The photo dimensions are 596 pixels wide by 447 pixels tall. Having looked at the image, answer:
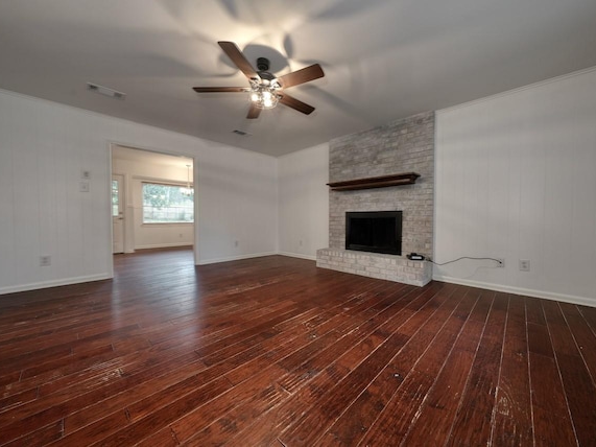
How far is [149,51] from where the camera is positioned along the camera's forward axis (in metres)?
2.19

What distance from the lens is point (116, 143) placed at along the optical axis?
12.2 feet

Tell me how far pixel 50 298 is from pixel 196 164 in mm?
2849

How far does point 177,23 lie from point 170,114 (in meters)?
1.89

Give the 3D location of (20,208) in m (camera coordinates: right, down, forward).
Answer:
(-3.54, -0.19, 3.05)

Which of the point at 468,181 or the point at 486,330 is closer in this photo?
the point at 486,330

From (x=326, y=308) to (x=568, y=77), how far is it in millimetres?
3612

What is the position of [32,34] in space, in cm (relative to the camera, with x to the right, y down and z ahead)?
(-224, -160, 202)

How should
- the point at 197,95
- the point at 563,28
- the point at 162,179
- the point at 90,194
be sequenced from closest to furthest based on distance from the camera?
1. the point at 563,28
2. the point at 197,95
3. the point at 90,194
4. the point at 162,179

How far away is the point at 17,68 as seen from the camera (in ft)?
8.13

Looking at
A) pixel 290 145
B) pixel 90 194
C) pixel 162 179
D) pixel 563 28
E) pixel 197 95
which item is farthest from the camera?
pixel 162 179

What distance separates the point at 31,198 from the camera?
3.11m

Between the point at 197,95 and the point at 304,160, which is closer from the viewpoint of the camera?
the point at 197,95

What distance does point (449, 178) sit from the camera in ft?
10.7

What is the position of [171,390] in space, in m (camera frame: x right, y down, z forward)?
(-0.69, 0.92, 1.30)

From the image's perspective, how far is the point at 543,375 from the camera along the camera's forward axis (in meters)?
1.37

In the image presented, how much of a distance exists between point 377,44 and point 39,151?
4.32 meters

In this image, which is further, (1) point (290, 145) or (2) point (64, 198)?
(1) point (290, 145)

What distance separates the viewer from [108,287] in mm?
3202

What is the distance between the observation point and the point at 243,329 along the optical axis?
1975 mm

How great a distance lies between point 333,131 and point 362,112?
0.82 m

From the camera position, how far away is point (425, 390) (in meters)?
1.27

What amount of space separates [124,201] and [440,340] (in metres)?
7.61
